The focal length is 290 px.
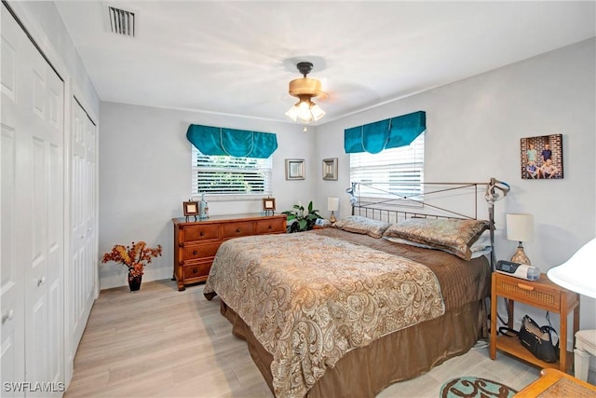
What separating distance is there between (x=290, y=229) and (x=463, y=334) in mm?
2904

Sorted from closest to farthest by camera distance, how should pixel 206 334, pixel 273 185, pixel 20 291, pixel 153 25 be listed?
pixel 20 291
pixel 153 25
pixel 206 334
pixel 273 185

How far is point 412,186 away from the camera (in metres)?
3.61

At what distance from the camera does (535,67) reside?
2469 mm

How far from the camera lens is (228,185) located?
15.1 ft

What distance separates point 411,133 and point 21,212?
3.51 meters

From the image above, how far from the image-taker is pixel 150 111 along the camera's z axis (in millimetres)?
4023

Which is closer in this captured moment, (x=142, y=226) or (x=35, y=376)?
(x=35, y=376)

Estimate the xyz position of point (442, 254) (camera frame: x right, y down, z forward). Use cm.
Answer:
(127, 49, 250)

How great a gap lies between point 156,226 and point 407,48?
3.77m

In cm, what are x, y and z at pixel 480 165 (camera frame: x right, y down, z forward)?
(184, -34, 289)

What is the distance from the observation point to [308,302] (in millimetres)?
1668

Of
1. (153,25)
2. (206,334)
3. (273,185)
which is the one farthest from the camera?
(273,185)

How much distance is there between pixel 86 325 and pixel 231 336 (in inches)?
57.3

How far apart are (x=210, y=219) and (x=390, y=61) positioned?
117 inches

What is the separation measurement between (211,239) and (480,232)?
313cm

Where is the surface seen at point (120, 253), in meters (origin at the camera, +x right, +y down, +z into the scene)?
(-2.23, 0.68, 3.59)

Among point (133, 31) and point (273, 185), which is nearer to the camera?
point (133, 31)

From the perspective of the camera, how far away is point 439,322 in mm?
2234

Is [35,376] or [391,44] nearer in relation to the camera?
[35,376]

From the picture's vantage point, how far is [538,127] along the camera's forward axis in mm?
2453

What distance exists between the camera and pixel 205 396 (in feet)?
6.28

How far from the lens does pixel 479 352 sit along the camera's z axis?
94.5 inches
